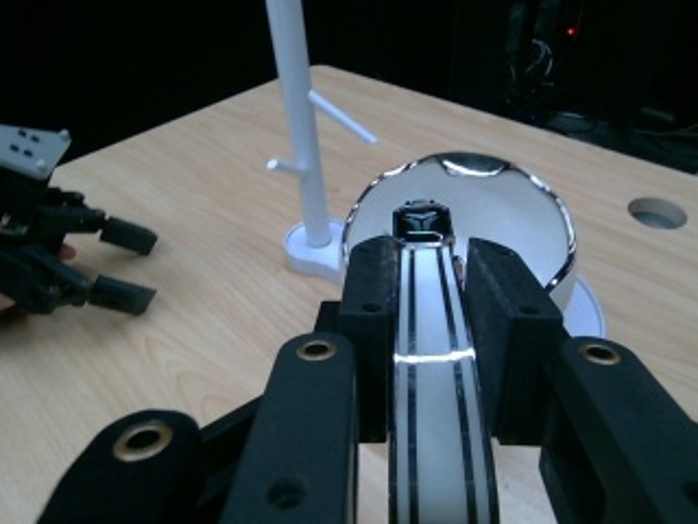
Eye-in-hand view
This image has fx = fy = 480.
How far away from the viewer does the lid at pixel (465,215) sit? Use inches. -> The depth is 12.3 in.
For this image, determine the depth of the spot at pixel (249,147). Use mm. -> It's about 559 mm away.
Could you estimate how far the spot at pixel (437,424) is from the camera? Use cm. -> 7.4 cm.
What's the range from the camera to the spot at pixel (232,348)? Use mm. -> About 338 mm.
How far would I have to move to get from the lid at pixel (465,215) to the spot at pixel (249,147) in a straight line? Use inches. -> Roughly 12.9 in in a straight line.
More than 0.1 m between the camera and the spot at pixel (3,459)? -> yes
